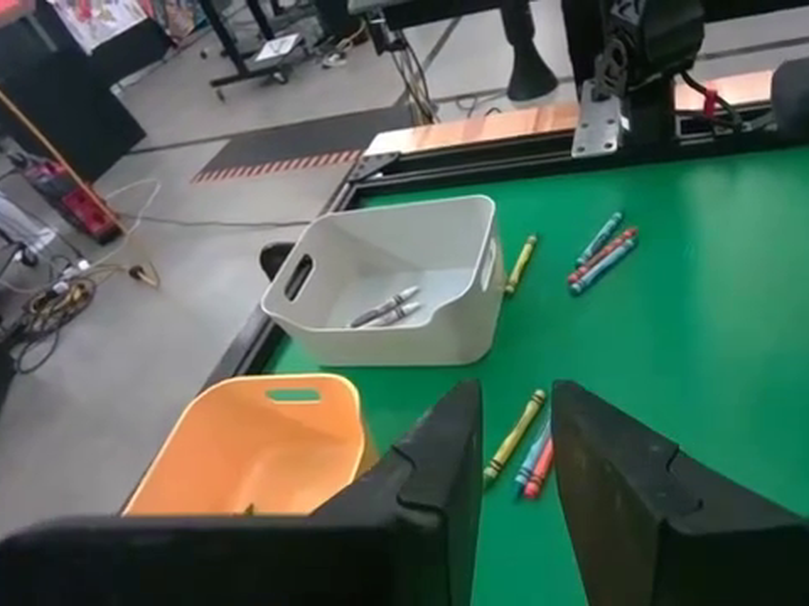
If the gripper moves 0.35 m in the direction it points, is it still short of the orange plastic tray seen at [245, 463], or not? No.
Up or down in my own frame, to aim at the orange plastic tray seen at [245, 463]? down
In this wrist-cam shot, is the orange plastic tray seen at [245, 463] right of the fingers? No.
